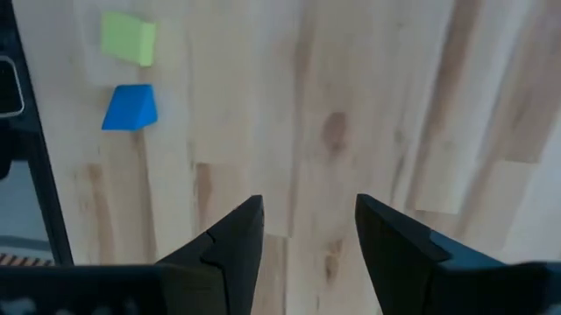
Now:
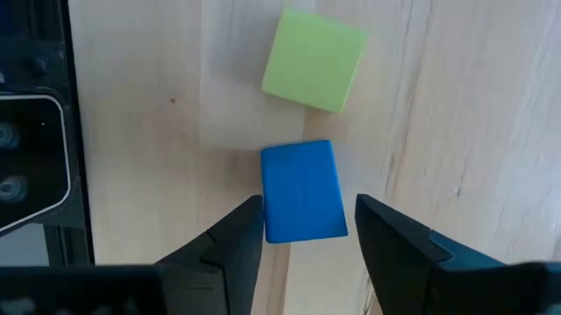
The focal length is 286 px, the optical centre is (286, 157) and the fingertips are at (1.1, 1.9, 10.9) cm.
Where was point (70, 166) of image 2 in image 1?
[22, 92]
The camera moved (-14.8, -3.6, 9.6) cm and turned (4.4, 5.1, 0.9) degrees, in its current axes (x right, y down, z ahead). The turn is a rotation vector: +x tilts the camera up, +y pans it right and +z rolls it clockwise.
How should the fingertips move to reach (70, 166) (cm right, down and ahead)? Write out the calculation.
Match in image 1: (22, 92)
Lens distortion: too large to triangulate
Estimated depth ≈ 11.3 cm
Right of the camera ≈ -8.7 cm
Down from the camera ≈ 0.4 cm
From the fingertips = (right, down, depth) - fingertips = (-8.7, 0.4, 11.3) - (1.1, 1.9, 10.9) = (-9.8, -1.5, 0.4) cm
Would closing now pinch that exact spot? no
